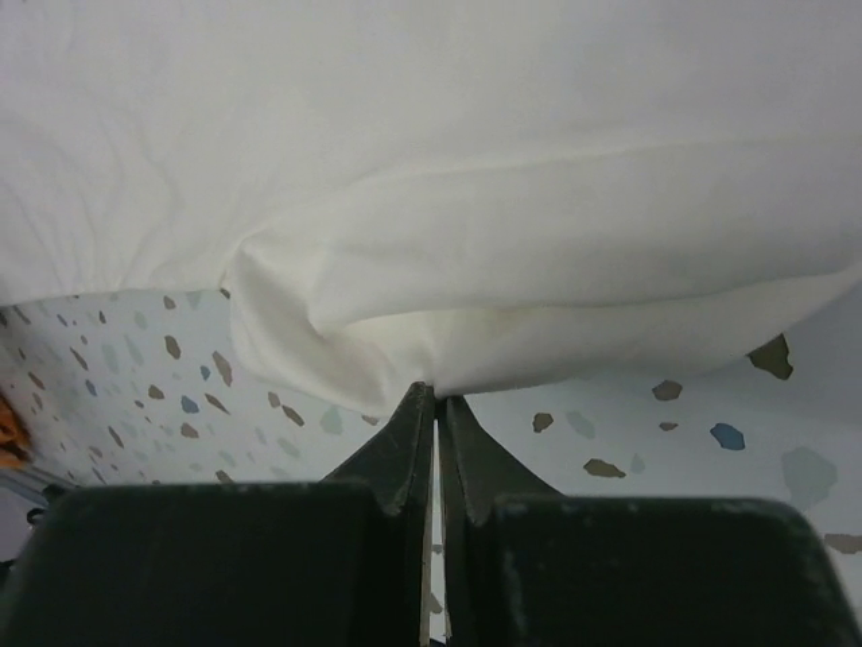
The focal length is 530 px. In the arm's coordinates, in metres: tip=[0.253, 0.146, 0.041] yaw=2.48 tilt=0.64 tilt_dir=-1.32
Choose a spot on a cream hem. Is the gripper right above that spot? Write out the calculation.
Cream hem: pixel (431, 310)
Going straight down, the gripper lands at: (485, 347)
Offset right in the image: about -0.011 m
Offset up in the image: about 0.017 m
Image right, in the arm's axes = (cos(yaw), sin(yaw)) = (cos(2.48), sin(2.48)) = (-0.789, 0.614)
Image up, in the arm's axes = (-sin(yaw), cos(yaw)) = (-0.614, -0.789)
Move = offset right * image right + offset up * image up = -0.011 * (-0.789, 0.614) + 0.017 * (-0.614, -0.789) = (-0.002, -0.020) m
Target = tip + move = (0.253, 0.146) + (-0.002, -0.020) = (0.251, 0.126) m
Distance to move = sqrt((-0.002)^2 + (-0.020)^2) = 0.02010 m
Lined up (within 0.02 m)? 0.02010 >= 0.02, so no
